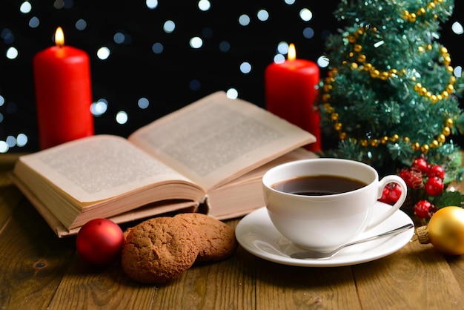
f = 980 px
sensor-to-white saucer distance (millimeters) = 849
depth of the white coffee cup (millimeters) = 803
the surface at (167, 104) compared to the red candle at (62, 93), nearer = red candle at (62, 93)
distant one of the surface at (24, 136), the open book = surface at (24, 136)
